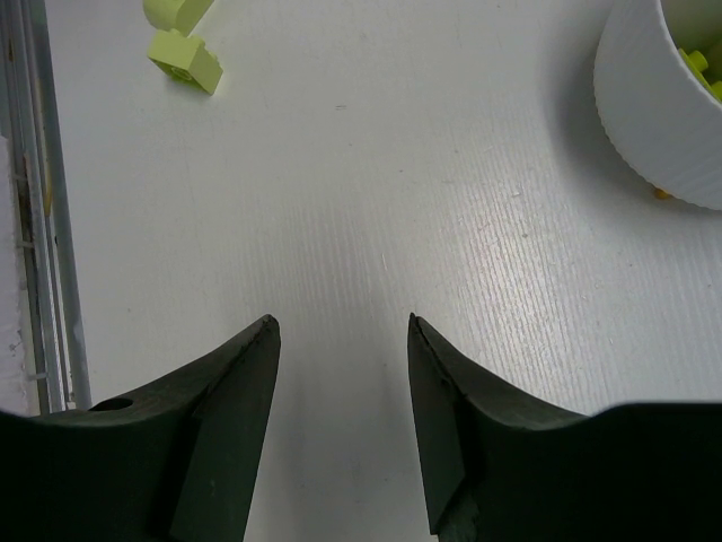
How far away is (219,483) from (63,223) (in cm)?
29.8

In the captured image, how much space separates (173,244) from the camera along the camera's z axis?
11.44 inches

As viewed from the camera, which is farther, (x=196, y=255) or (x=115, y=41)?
(x=115, y=41)

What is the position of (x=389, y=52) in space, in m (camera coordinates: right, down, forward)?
(0.018, -0.143, 0.279)

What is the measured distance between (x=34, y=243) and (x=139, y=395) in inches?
12.01

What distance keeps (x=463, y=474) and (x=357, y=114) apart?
0.813ft

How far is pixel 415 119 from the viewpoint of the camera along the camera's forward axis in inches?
10.70

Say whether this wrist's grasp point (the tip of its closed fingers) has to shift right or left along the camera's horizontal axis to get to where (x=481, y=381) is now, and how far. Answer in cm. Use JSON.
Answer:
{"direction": "right", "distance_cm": 3.1}

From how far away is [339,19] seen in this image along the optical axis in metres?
0.287

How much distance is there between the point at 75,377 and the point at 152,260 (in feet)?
0.314

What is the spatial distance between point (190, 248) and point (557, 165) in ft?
0.765

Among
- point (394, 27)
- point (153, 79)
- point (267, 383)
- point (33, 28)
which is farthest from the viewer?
point (33, 28)

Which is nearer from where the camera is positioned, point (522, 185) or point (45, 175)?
point (522, 185)

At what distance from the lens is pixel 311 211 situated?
0.908 ft

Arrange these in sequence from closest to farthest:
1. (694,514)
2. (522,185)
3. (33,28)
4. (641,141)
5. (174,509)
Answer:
(694,514), (174,509), (641,141), (522,185), (33,28)

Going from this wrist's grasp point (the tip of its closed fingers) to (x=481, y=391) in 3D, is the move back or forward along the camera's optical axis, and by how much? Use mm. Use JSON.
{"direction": "back", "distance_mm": 64}

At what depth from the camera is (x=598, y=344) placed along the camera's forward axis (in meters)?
0.242

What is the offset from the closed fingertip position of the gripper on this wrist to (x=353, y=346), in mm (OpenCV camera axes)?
(2, 24, 115)

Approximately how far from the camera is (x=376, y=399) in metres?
0.259

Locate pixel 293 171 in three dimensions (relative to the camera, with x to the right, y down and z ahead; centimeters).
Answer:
(-4.3, -6.8, 28.1)

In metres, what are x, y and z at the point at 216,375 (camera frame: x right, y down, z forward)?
(-0.031, 0.020, 0.092)

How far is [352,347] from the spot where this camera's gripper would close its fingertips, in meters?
0.118

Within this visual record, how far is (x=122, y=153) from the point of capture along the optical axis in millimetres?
304

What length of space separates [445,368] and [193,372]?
0.055 metres

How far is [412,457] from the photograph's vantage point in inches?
9.94

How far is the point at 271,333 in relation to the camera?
0.452ft

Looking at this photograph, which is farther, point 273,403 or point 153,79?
point 153,79
